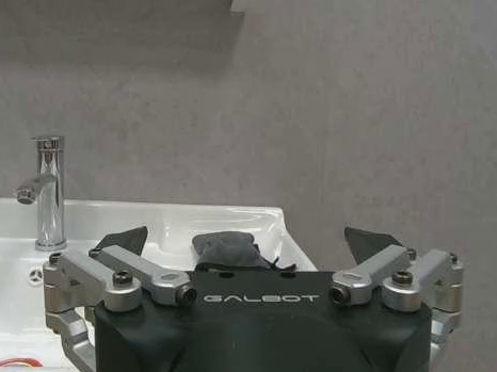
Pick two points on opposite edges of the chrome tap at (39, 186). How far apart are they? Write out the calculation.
Actual span ≈ 18.8 cm
Opposite edges: (38, 137), (41, 250)
Apparent span = √((41 - 38)² + (250 - 137)²) = 113 px
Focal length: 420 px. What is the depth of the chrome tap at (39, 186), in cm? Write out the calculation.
Distance = focal length × actual span / apparent span = 420 × 18.8 / 113 = 69.9 cm
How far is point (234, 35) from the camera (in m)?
0.755
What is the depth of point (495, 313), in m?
0.811
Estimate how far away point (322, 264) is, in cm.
79.0
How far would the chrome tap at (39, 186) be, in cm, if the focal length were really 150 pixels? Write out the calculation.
Distance = focal length × actual span / apparent span = 150 × 18.8 / 113 = 25.0 cm
